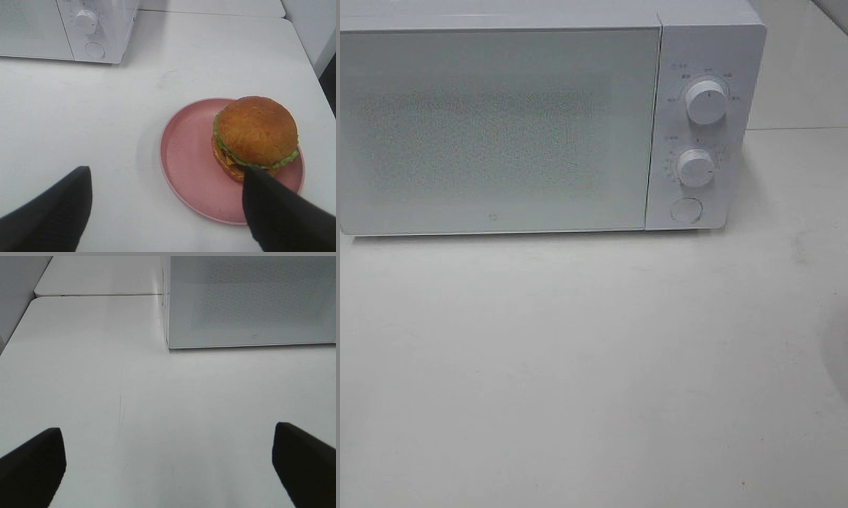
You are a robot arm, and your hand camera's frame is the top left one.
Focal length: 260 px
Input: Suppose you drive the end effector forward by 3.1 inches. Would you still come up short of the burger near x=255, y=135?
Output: yes
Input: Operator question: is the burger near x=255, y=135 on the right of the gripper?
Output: yes
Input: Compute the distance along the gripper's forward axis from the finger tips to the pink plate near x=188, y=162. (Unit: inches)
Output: approx. 10 inches
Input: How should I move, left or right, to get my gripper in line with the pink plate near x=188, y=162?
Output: right
